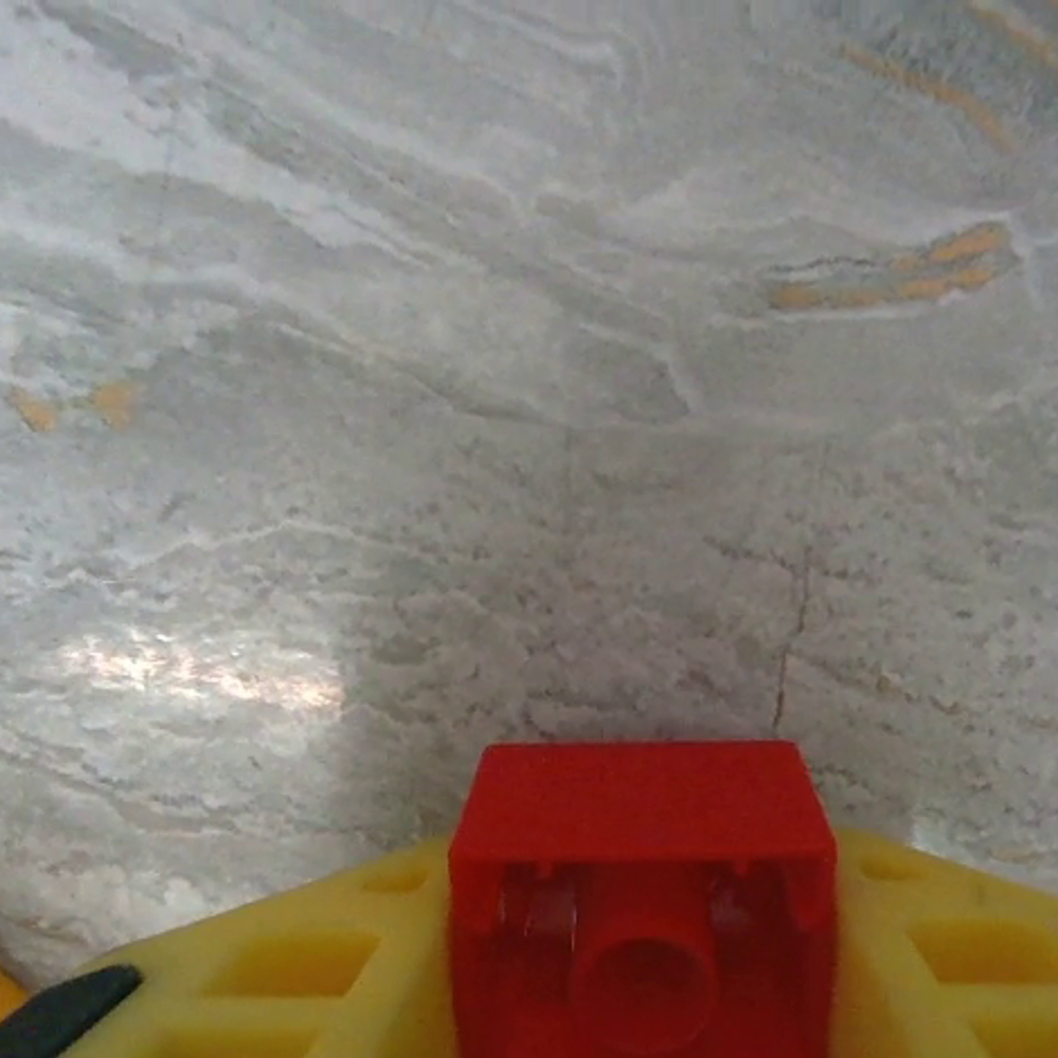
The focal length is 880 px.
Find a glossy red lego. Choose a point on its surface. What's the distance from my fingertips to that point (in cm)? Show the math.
Where the fingertips would meet: at (645, 874), depth ~ 9.3 cm
Glossy red lego: at (644, 921), depth ~ 7.4 cm
Ahead = object depth - fingertip depth = 7.4 - 9.3 = -1.9 cm
Right of the fingertips ~ 0.0 cm
Down from the fingertips ~ -0.3 cm
Straight-line distance = sqrt(ahead**2 + right**2 + down**2) = sqrt((-1.9)**2 + 0.0**2 + (-0.3)**2) = 1.9 cm
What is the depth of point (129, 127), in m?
0.080
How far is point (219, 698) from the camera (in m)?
0.093
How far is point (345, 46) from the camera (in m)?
0.079
